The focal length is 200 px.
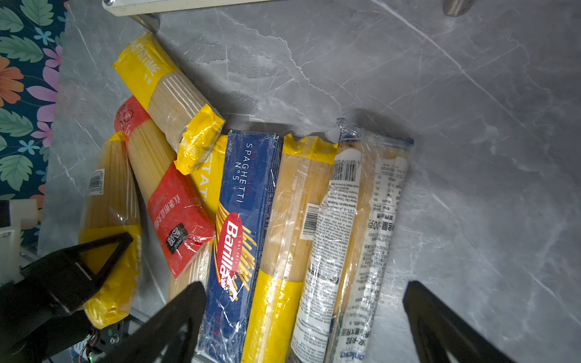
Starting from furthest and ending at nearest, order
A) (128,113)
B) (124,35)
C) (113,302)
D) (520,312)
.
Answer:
(124,35) > (128,113) > (113,302) > (520,312)

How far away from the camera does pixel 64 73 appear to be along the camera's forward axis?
458 millimetres

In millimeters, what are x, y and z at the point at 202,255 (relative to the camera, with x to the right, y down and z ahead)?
(-135, 100, 272)

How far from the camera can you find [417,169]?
0.218 m

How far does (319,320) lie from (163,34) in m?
0.477

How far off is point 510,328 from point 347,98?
10.41 inches

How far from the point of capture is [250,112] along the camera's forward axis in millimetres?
290

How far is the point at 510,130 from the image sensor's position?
0.193 meters

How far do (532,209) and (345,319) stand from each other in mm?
198

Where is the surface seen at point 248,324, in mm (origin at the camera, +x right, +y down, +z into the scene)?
(-65, 164, 239)

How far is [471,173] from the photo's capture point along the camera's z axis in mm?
202

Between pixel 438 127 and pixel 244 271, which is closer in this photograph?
pixel 438 127

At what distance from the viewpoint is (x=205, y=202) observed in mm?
275

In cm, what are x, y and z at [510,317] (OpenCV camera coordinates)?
(19.0, 12.3, 18.7)

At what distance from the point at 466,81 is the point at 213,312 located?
0.369 m

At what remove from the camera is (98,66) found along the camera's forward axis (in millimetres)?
418

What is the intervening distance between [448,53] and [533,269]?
0.208 m

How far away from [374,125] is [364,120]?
13mm

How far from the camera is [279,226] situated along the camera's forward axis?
0.759ft

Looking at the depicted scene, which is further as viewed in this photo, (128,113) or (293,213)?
(128,113)

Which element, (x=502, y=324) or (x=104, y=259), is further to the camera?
(x=104, y=259)

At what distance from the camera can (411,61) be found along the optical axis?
8.84 inches

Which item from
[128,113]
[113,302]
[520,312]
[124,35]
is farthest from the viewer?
[124,35]
